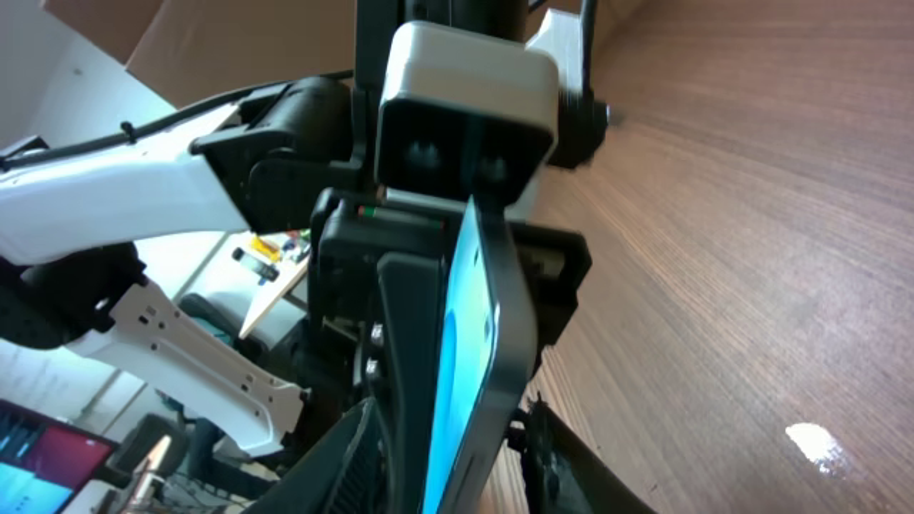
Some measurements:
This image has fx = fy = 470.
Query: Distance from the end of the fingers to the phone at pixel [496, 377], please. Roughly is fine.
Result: 0.03 meters
